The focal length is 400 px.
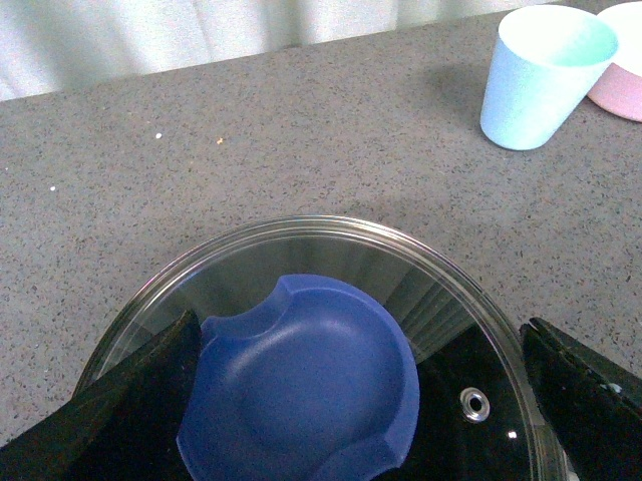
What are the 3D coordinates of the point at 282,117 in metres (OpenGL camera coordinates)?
(-0.033, 0.113, -0.351)

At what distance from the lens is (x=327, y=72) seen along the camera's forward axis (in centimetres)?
38.6

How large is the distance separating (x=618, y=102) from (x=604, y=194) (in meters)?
0.092

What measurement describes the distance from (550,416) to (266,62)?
0.398 m

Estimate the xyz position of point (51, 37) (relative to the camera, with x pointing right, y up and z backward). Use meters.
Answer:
(-0.244, 0.191, -0.361)

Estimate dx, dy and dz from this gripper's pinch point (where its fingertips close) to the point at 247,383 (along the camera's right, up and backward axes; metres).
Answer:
(-0.028, -0.014, -0.002)

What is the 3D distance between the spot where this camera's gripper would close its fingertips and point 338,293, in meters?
0.012

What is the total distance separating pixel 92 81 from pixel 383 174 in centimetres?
31.4

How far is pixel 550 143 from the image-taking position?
320 mm

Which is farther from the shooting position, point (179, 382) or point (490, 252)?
point (490, 252)

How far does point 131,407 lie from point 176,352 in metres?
0.016

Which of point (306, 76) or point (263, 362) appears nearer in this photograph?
point (263, 362)

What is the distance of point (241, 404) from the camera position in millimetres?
102

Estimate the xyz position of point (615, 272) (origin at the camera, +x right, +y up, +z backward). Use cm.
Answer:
(18.9, -1.6, -25.4)

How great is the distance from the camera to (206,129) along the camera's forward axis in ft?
1.137

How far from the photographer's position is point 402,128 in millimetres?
337

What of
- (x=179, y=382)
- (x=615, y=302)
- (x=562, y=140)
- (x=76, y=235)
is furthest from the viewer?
(x=562, y=140)

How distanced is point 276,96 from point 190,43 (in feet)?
0.340

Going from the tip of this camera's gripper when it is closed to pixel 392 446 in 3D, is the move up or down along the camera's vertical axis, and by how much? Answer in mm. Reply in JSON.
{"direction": "down", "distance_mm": 23}

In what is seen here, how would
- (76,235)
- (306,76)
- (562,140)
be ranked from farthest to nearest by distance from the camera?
(306,76), (562,140), (76,235)

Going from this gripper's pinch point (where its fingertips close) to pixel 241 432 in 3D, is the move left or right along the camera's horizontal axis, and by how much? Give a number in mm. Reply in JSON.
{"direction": "left", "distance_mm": 28}

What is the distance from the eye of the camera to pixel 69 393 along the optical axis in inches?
8.93

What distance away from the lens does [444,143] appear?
32.5 cm

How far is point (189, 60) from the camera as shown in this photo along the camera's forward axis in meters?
0.397

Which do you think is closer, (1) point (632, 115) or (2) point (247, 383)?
(2) point (247, 383)

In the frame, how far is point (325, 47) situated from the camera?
1.351 feet

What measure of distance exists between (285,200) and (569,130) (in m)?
0.242
